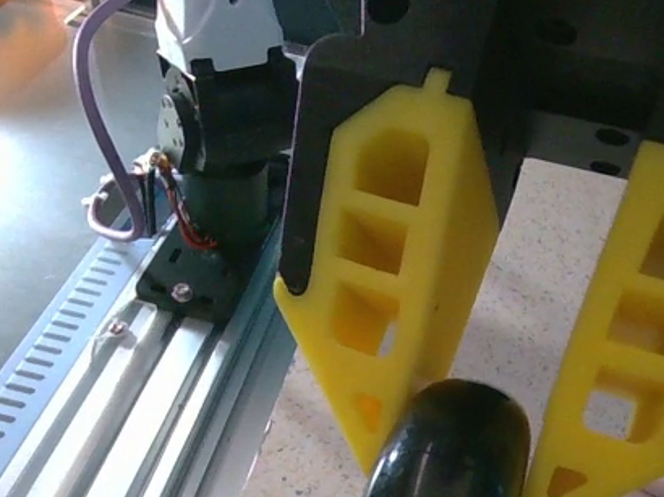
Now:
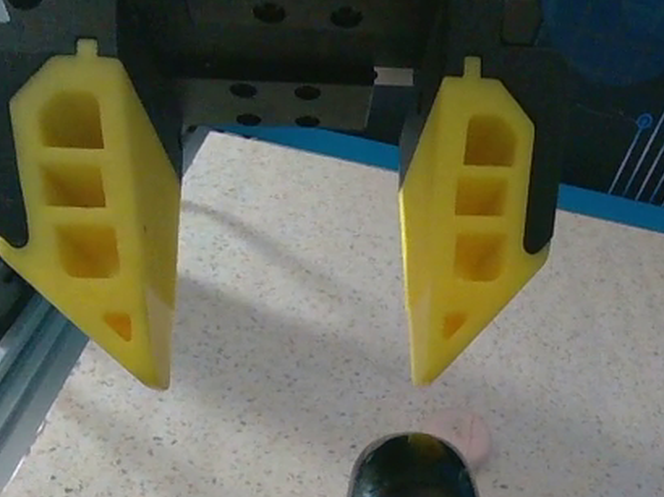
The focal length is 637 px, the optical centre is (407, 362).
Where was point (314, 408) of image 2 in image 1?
hidden
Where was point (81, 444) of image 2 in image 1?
[305, 446]
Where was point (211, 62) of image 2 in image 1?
moved
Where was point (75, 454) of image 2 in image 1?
[300, 455]
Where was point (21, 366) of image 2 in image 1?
[239, 358]
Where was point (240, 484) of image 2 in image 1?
out of view
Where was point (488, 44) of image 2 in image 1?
moved
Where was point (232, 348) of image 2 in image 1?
hidden
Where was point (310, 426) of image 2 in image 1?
hidden
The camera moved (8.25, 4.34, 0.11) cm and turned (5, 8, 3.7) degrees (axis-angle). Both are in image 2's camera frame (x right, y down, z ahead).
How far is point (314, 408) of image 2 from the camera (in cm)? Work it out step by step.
In image 1: hidden, so can't triangulate
Estimated depth ≈ 44.1 cm
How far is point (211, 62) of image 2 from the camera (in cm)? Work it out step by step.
In image 1: it moved, so can't triangulate
Estimated depth ≈ 14.7 cm
